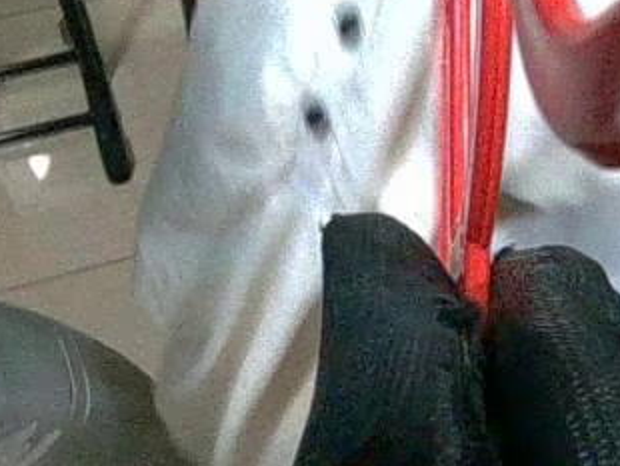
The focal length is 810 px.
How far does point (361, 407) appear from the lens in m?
0.064

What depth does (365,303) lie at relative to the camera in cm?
7.6

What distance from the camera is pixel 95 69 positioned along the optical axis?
111.9 cm

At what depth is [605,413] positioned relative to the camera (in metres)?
0.061

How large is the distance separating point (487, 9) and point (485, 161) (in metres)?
0.016

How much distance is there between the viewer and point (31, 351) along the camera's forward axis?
19.15 inches

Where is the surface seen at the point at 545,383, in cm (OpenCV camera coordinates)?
(1.9, 1.2, 6.5)

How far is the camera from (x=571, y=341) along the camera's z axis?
68 mm

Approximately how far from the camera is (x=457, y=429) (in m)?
0.061

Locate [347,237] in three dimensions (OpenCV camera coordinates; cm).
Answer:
(0.4, 0.0, 8.8)

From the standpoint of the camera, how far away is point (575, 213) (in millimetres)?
255

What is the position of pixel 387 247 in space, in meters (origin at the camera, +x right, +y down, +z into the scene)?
(0.008, 0.001, 0.085)

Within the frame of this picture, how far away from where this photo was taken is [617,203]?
25.6cm
